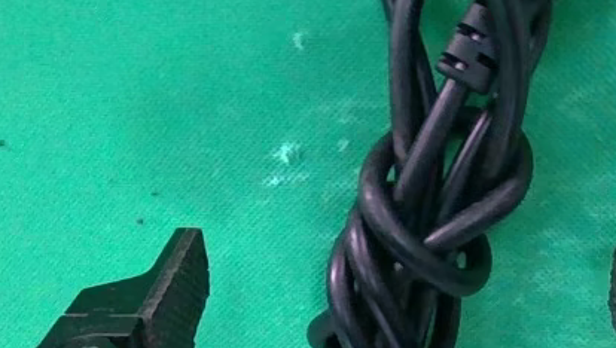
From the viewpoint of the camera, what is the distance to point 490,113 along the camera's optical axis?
139mm

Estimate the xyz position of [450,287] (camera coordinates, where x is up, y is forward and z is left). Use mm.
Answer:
(-26, 141, -32)

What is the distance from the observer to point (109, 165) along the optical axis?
198mm

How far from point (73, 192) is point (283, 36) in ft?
0.263

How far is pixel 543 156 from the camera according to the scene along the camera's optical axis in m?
0.168

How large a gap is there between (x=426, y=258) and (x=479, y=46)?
0.152ft

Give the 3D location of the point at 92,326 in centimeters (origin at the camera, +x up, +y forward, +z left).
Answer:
(-2.8, 12.1, 3.9)

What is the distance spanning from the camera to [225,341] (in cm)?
19.9

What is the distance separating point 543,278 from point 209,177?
99 millimetres

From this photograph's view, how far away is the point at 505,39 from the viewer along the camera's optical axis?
0.130 meters

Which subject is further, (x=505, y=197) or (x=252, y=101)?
(x=252, y=101)

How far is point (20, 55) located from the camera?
0.199 metres

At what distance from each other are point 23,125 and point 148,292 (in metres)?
0.096

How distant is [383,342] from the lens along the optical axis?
148mm

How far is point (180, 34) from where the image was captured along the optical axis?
0.186 meters

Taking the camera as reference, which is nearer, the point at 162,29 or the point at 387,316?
the point at 387,316

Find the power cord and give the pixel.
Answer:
(427, 255)
